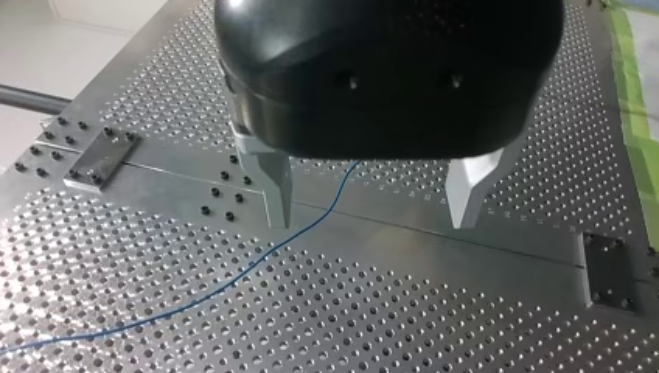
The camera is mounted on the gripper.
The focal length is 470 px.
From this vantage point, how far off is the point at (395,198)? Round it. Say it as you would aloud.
Sixty centimetres.
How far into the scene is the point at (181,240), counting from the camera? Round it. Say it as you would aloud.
Fifty-four centimetres.
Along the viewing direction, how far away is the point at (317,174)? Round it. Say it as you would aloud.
Sixty-one centimetres.
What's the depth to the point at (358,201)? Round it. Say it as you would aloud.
Fifty-nine centimetres.
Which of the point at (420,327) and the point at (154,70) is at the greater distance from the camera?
The point at (154,70).
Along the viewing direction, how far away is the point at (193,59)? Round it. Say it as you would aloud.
Seventy-five centimetres.
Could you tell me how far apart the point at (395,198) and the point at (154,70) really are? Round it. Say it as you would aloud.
Forty-two centimetres.
